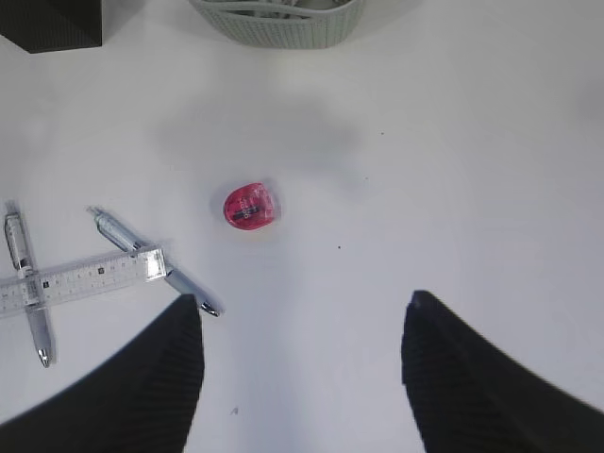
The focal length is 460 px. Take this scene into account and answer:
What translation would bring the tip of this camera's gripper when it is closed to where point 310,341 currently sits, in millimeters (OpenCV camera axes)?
(7, 88, 275)

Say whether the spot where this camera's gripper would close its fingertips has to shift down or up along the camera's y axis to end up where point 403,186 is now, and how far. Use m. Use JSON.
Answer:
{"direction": "up", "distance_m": 0.044}

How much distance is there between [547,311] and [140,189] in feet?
1.20

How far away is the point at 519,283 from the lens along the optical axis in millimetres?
386

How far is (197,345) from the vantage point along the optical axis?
0.373 ft

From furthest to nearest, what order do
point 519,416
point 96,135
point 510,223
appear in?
point 96,135, point 510,223, point 519,416

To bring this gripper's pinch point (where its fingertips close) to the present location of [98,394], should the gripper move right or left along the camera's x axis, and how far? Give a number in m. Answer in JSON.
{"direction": "left", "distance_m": 0.032}

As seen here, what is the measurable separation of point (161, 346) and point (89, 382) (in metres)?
0.01

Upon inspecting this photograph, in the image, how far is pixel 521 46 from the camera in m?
0.41

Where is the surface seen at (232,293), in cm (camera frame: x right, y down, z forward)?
(-6.2, 7.5, 40.5)

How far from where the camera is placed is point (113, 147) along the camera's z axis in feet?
1.40

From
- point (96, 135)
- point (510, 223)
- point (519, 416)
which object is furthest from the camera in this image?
point (96, 135)

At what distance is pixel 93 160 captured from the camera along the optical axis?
0.43 m

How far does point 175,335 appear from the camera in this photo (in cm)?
9.6

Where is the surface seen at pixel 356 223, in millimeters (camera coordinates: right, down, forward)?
(46, 13, 402)

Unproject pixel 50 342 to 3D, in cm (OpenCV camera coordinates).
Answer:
(-22.2, 11.8, 41.0)

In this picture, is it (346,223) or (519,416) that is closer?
(519,416)

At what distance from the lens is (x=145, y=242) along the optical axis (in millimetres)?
414

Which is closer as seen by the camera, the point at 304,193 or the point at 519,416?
the point at 519,416

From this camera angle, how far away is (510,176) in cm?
39.5

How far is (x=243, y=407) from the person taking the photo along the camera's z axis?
39.5cm

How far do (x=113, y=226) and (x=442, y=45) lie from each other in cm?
33.0

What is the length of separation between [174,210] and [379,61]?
22.7cm

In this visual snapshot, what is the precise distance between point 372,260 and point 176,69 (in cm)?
24.8

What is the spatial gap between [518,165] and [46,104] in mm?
428

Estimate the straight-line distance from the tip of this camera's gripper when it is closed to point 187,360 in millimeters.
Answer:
31

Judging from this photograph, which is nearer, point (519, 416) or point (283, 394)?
point (519, 416)
